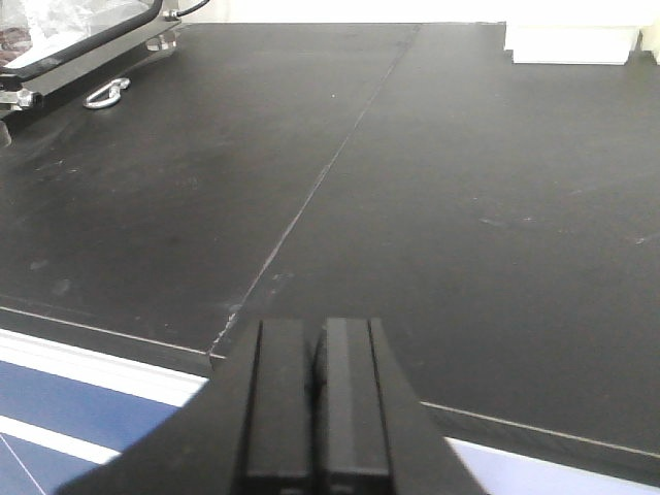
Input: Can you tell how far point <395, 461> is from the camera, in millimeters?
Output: 69 millimeters
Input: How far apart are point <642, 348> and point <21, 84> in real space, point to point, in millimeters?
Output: 611 millimeters
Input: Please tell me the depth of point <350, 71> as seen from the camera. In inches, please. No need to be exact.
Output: 27 inches
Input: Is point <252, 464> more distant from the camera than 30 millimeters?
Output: yep
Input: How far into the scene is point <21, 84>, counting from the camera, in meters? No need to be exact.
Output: 0.56 meters
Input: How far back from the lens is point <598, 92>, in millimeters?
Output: 548 millimeters
